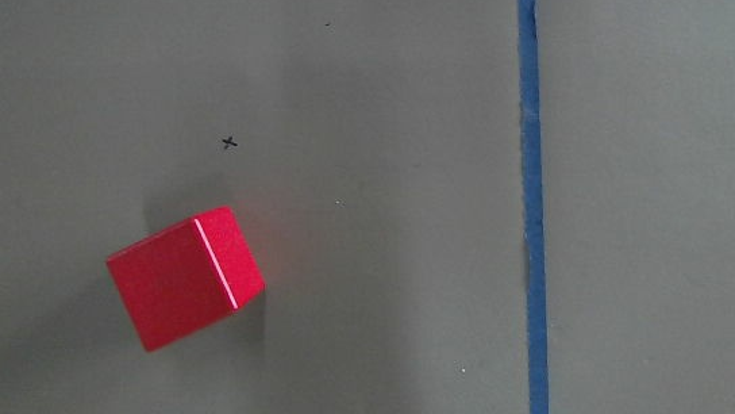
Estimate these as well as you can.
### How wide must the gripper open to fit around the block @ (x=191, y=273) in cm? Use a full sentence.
Side to side, the width of the block @ (x=191, y=273) is about 6.4 cm.

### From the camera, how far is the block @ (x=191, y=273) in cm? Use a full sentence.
The distance between the lens and the block @ (x=191, y=273) is 29.1 cm.

